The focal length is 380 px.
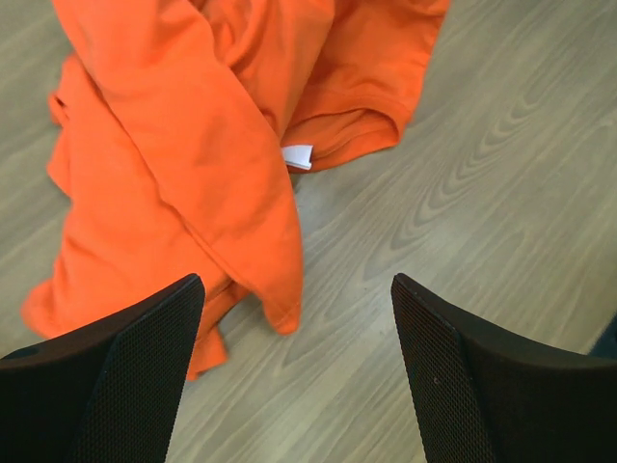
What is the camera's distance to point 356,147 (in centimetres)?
31.5

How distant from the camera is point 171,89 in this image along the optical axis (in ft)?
0.74

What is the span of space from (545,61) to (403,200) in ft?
0.70

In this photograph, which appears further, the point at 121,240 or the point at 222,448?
the point at 222,448

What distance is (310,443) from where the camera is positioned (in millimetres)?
278

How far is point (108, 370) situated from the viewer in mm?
82

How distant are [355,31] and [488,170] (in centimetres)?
16.7

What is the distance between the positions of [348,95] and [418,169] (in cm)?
8.6

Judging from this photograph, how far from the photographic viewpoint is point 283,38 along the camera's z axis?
234 millimetres

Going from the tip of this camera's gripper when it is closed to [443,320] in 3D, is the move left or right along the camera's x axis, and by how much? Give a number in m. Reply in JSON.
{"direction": "right", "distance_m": 0.039}

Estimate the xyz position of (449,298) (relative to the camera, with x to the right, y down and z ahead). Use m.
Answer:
(0.115, 0.051, 0.313)

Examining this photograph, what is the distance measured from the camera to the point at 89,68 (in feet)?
0.76

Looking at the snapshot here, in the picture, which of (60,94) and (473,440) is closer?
(473,440)

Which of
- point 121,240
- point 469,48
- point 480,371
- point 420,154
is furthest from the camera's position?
point 469,48

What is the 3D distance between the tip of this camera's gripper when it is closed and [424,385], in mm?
62

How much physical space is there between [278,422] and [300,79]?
24.2cm

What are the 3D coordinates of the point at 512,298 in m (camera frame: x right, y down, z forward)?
(0.173, 0.053, 0.322)

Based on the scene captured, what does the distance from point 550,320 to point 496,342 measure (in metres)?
0.30

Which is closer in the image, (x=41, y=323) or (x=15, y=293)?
(x=41, y=323)

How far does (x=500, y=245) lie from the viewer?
1.075ft

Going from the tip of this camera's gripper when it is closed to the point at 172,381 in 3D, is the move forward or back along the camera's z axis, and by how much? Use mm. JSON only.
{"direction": "back", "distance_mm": 31}

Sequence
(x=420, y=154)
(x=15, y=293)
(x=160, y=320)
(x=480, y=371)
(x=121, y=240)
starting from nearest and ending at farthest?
(x=480, y=371) < (x=160, y=320) < (x=121, y=240) < (x=15, y=293) < (x=420, y=154)

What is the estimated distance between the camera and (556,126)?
356 millimetres

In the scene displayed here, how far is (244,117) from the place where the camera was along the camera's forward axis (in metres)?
0.23

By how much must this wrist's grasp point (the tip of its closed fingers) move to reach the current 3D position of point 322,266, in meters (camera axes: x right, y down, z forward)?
(0.015, 0.007, 0.149)

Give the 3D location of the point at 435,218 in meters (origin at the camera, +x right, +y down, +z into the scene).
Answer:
(0.106, -0.016, 0.321)

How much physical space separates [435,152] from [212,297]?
0.734ft
